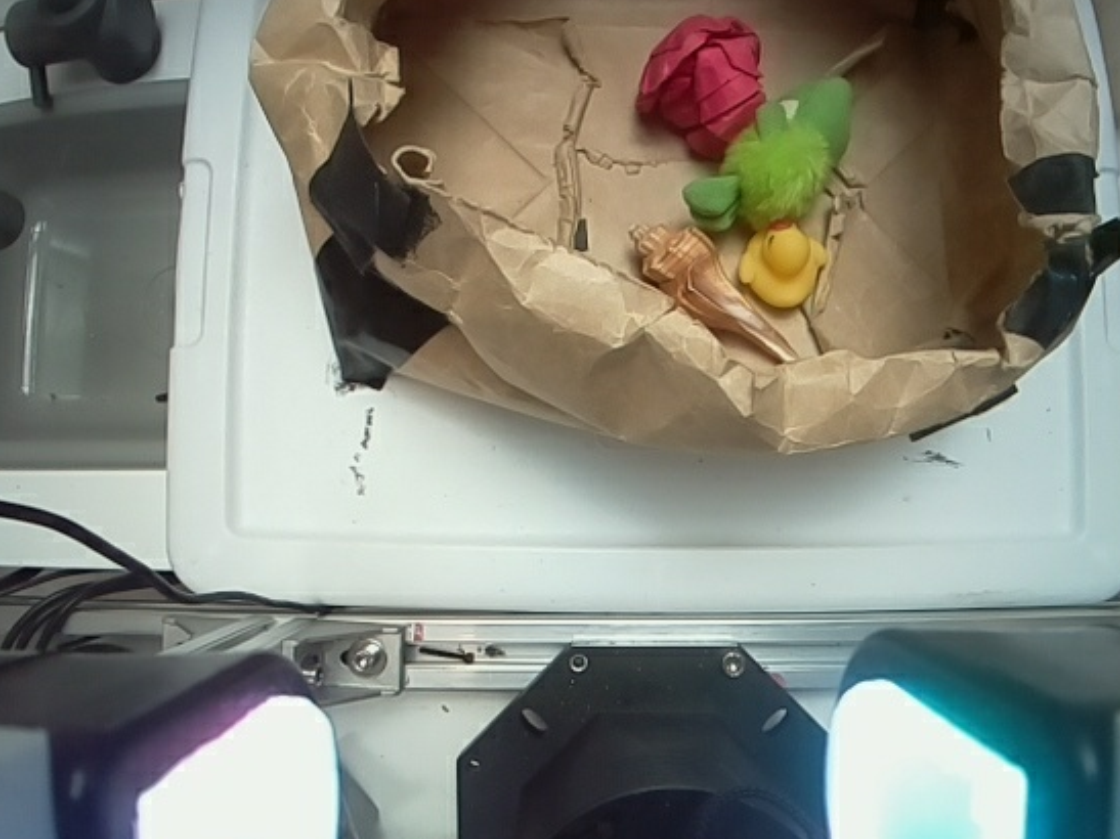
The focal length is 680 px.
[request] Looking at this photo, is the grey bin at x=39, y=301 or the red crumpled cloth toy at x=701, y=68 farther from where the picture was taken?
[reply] The grey bin.
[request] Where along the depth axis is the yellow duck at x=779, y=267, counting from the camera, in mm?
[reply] Around 268 millimeters.
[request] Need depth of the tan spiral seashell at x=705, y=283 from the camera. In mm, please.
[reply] Around 270 millimeters.
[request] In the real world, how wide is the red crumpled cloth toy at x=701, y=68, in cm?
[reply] Around 4.8 centimeters.
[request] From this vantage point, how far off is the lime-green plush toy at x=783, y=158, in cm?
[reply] Around 25.1 centimeters.
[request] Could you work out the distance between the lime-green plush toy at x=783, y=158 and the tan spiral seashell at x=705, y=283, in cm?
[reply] Around 5.4 centimeters.
